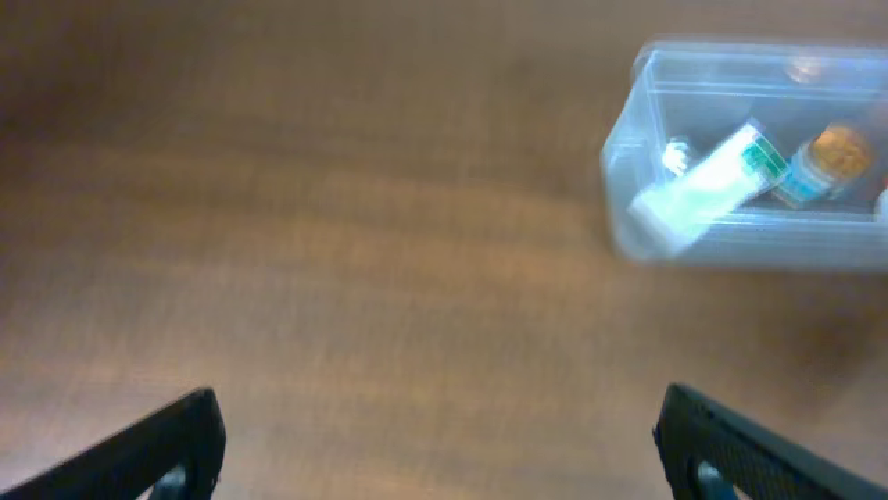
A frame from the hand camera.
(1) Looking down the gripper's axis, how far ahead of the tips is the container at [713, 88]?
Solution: Looks like 12 in.
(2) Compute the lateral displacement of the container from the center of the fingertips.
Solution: Around 8 in to the right.
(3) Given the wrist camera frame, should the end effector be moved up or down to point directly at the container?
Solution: Up, in its own frame.
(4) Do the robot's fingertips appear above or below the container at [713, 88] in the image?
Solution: In the image, the robot's fingertips are below the container at [713, 88].
